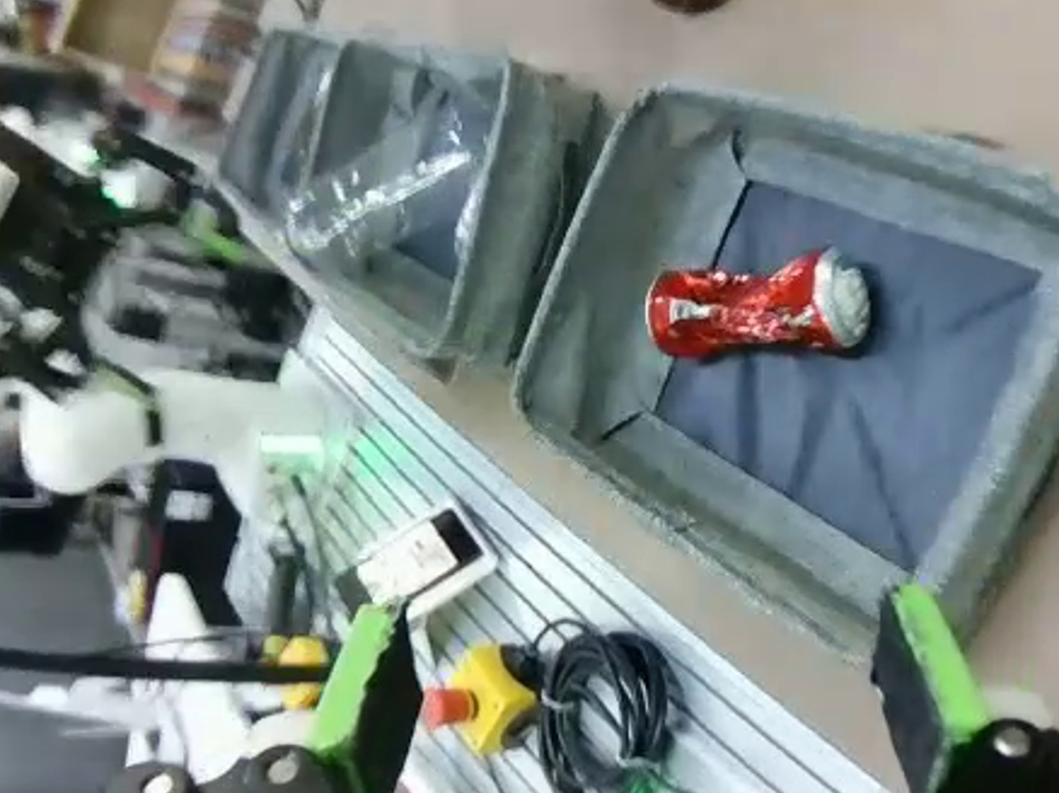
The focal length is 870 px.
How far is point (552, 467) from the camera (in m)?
0.605
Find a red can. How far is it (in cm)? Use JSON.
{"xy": [813, 301], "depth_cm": 42.9}
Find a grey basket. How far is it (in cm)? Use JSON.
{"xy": [690, 151], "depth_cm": 52.9}
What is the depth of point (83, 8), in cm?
211.4
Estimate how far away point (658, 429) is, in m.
0.534
